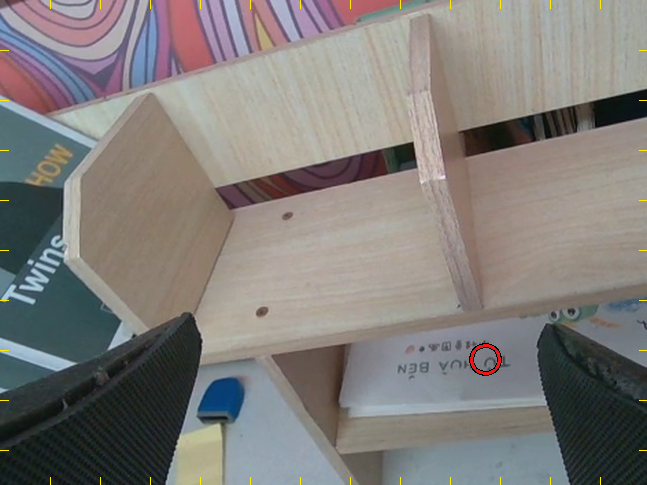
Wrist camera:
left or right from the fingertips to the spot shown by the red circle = right
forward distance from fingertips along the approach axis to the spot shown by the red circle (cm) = 12.1
